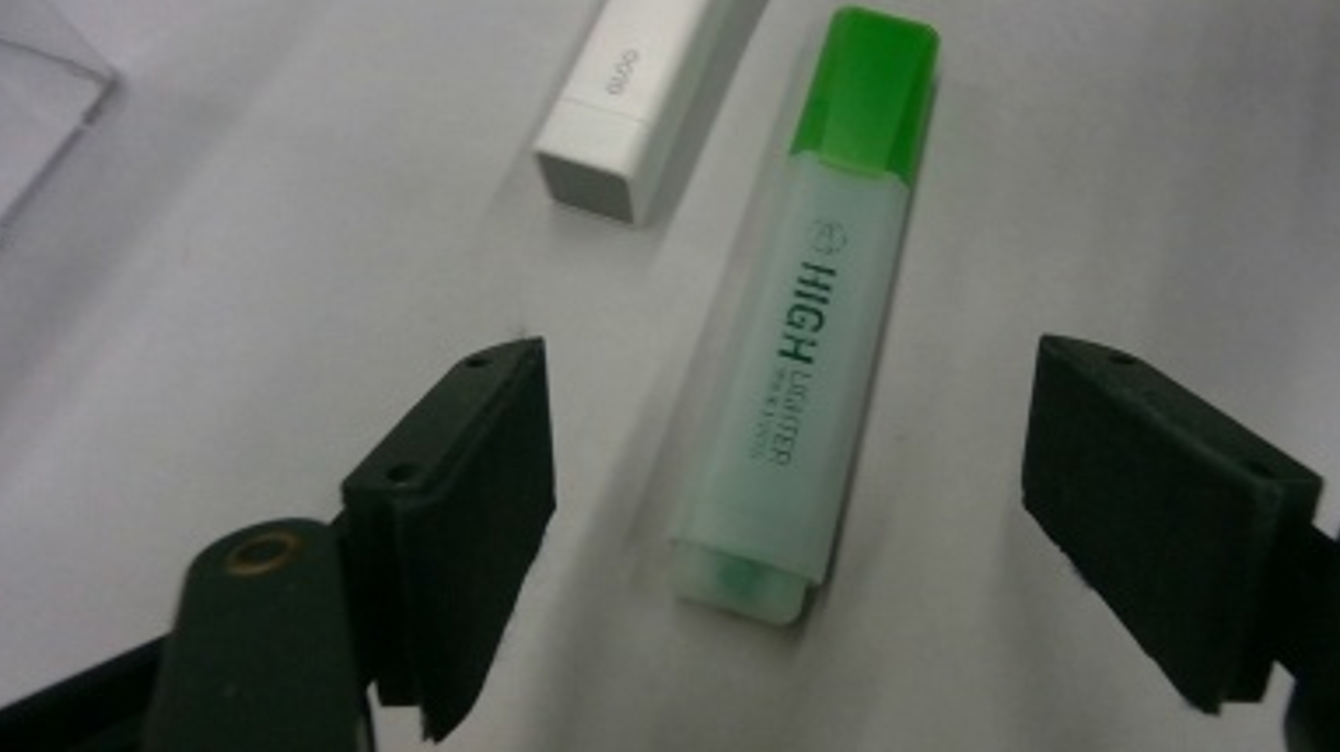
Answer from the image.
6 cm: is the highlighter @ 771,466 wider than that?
no
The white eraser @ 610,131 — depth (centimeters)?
about 13.4 cm
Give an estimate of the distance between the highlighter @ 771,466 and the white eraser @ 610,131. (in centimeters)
about 6.5 cm
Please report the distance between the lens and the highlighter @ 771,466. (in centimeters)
about 11.7 cm
